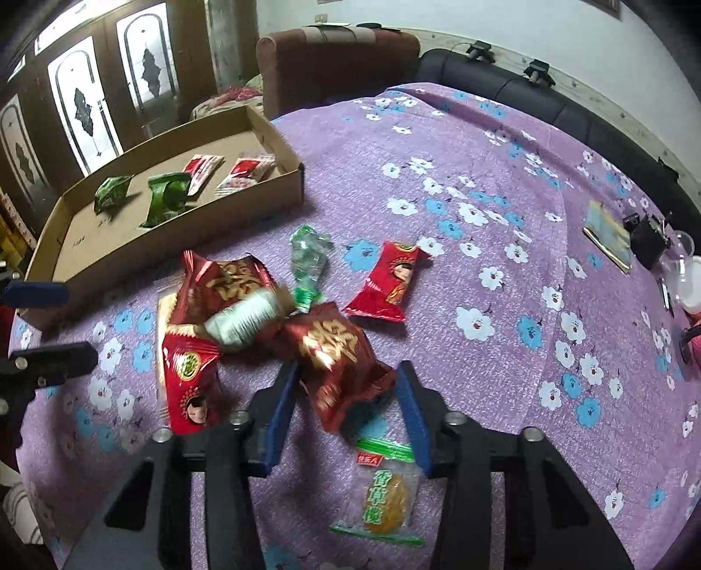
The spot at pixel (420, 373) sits 13.5 cm from the camera.
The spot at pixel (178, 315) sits 11.5 cm from the camera.
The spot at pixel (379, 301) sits 14.4 cm from the camera.
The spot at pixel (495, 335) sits 14.6 cm from the camera.
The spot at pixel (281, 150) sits 21.0 cm from the camera.
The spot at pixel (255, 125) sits 26.9 cm from the camera.
